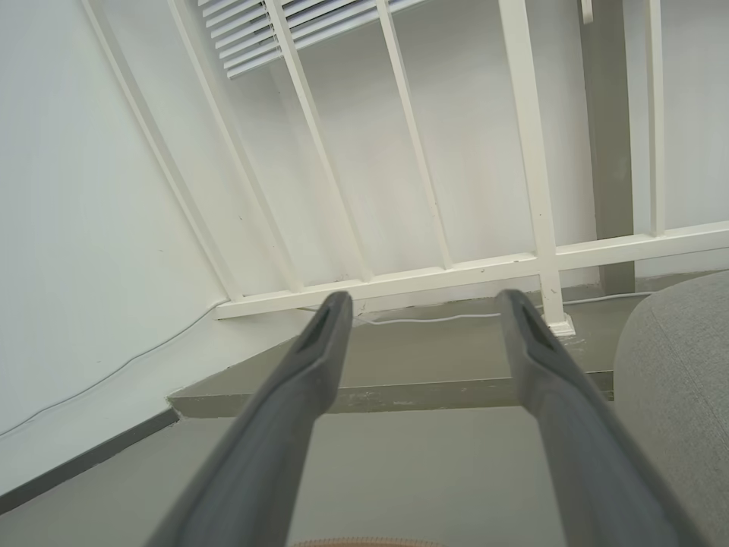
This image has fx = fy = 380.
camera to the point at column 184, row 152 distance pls It's 941 mm away.
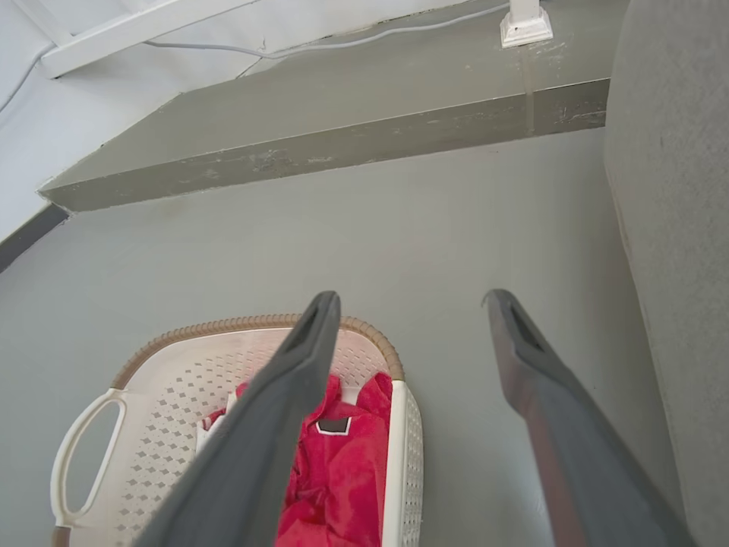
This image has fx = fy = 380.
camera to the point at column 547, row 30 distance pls It's 503 mm away.
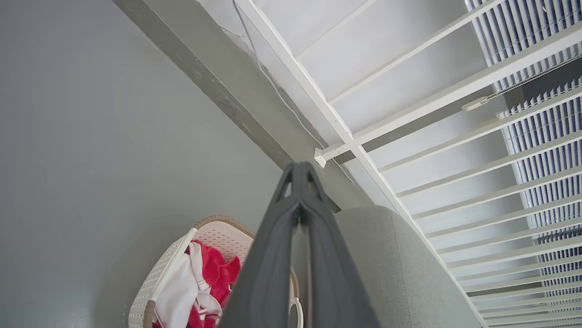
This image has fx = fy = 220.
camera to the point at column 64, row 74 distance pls It's 422 mm away.
